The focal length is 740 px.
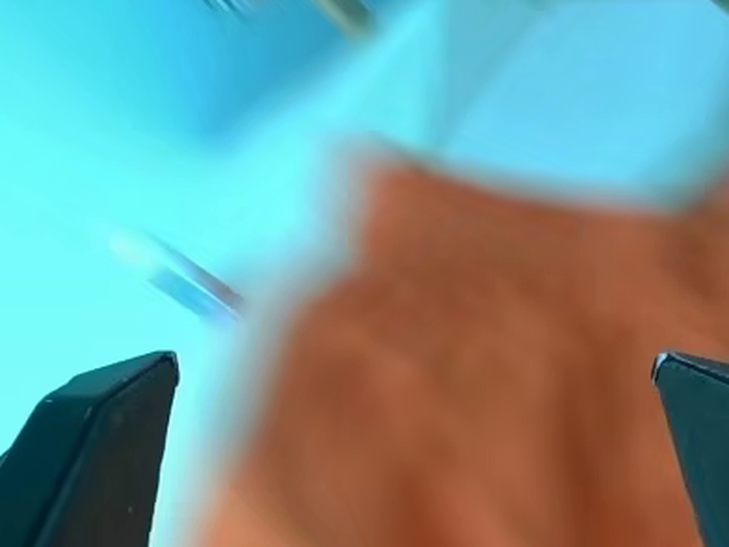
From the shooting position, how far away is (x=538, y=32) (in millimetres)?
540

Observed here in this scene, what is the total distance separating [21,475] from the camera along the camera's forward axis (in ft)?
0.222

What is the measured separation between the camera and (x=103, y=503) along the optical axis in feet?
0.242

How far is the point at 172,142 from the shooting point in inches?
34.15

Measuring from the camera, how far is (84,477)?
6.9 centimetres

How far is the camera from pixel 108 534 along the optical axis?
7.5 centimetres

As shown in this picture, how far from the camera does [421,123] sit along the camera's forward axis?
0.580 meters

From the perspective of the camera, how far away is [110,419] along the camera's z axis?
7.7 centimetres
